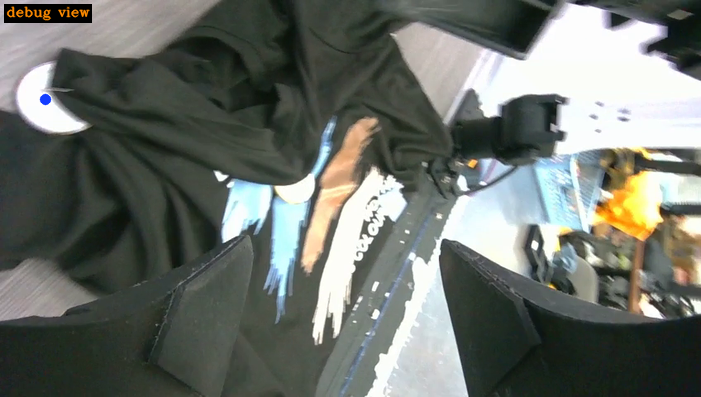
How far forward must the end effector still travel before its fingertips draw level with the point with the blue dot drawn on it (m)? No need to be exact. 0.09 m.
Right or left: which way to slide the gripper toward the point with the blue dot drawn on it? Left.
